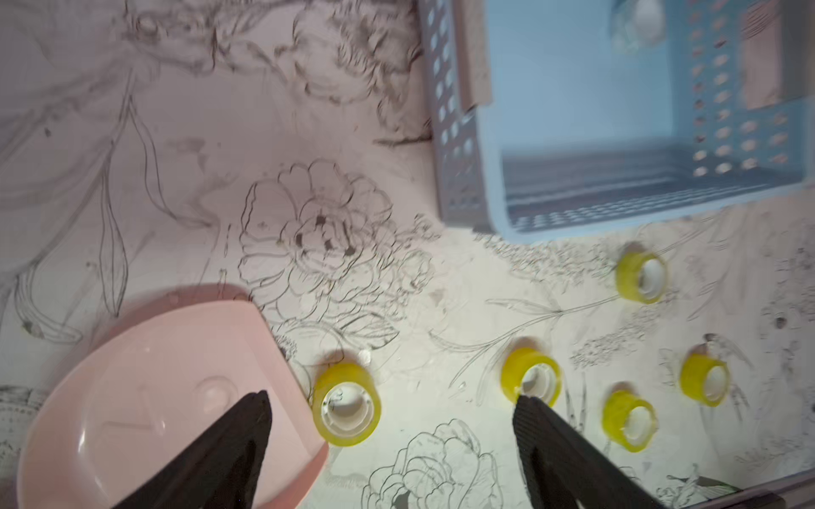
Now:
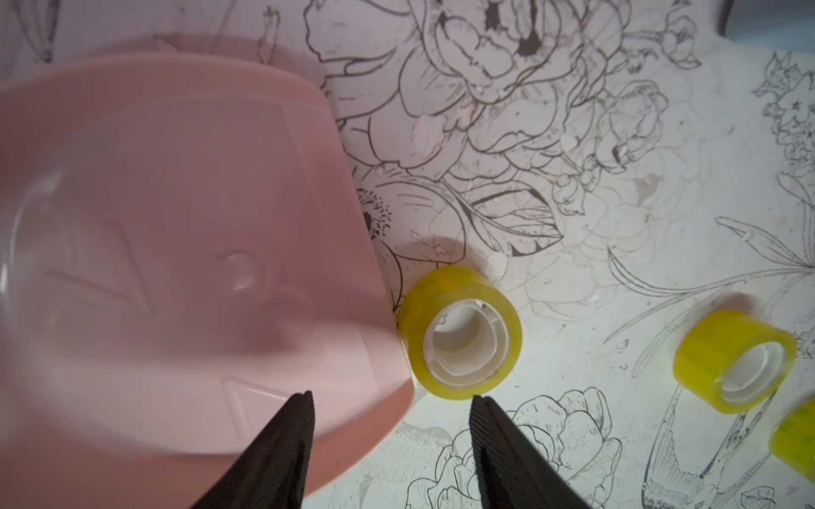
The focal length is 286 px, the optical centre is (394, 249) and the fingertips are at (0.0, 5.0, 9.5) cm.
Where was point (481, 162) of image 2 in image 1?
[340, 307]
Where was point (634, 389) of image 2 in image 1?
[484, 414]
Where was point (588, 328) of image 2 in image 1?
[434, 380]
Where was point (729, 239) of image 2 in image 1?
[499, 309]
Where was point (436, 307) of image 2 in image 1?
[327, 391]
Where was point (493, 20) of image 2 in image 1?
[329, 246]
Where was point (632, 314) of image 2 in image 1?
[460, 365]
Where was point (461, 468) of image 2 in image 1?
[380, 502]
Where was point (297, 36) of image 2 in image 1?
[235, 276]
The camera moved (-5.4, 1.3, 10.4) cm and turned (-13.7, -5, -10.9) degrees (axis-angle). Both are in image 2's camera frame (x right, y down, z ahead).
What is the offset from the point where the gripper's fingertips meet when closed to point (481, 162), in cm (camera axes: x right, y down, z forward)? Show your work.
Same point in image 1: (340, 307)
Lens distortion: small
Corrected for the turn = (340, 307) rotated by (13.7, 5, 10.9) degrees = (363, 229)
Parallax in x = 363 − 481 = -118 px
Pixels from centre = 363 − 394 = -31 px
Depth = (focal length × move right − pixels from centre × move ahead) / parallax = (286 × (-5.4) − (-31) × 10.4) / (-118) = (-1544.4 − (-322.4)) / (-118) = -1222 / (-118) = 10.4 cm
Right of the camera ≈ 3.1 cm
Down from the camera ≈ -2.9 cm
From the fingertips = (right, down, depth) − fingertips = (3.1, -2.9, 10.4) − (0.0, 5.0, 9.5) = (3.1, -7.9, 0.9) cm
Between the fingers? no
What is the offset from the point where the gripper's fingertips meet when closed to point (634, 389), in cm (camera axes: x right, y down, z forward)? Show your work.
Same point in image 1: (484, 414)
Lens distortion: small
Corrected for the turn = (484, 414) rotated by (13.7, 5, 10.9) degrees = (477, 350)
Parallax in x = 477 − 634 = -157 px
Pixels from centre = 477 − 394 = 83 px
Depth = (focal length × move right − pixels from centre × move ahead) / parallax = (286 × (-5.4) − 83 × 10.4) / (-157) = (-1544.4 − 863.2) / (-157) = -2407.6 / (-157) = 15.3 cm
Right of the camera ≈ 12.9 cm
Down from the camera ≈ 7.0 cm
From the fingertips = (right, down, depth) − fingertips = (12.9, 7.0, 15.3) − (0.0, 5.0, 9.5) = (12.9, 2.0, 5.8) cm
Between the fingers? no
